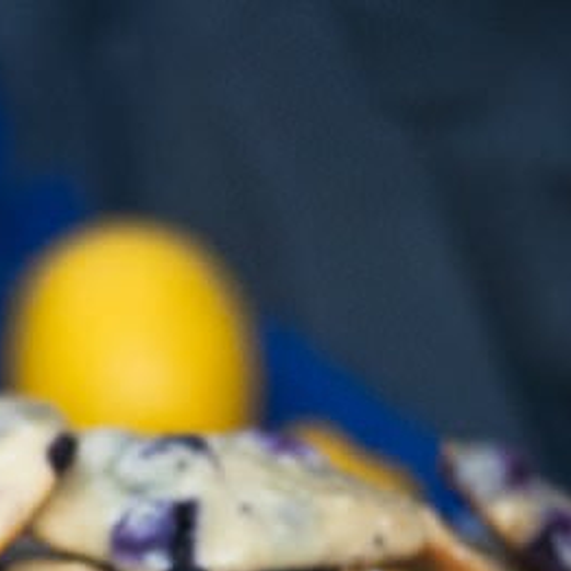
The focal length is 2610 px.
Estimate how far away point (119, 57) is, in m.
0.715
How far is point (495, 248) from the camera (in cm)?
65.0
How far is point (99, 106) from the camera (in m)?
0.732
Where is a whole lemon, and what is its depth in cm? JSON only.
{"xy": [134, 331], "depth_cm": 59.7}
